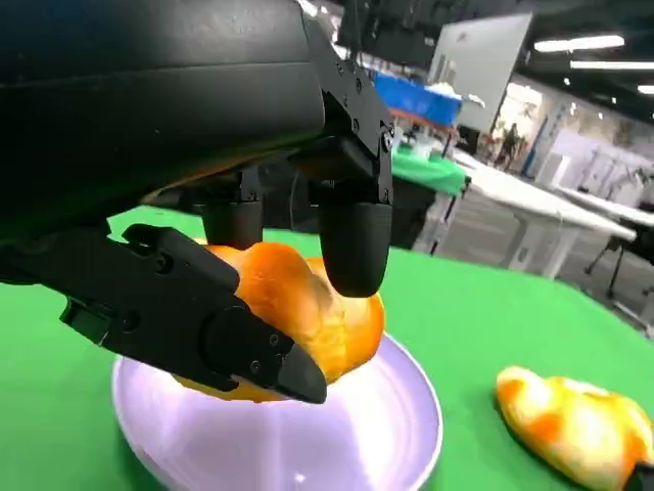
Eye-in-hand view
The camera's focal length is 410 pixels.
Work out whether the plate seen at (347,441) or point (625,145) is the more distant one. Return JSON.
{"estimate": "point (625,145)"}
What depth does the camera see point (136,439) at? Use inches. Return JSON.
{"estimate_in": 7.1}
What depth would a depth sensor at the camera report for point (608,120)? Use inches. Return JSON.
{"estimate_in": 210.9}
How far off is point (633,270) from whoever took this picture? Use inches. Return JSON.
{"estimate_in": 184.0}
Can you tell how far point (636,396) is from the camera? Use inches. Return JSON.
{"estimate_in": 15.2}
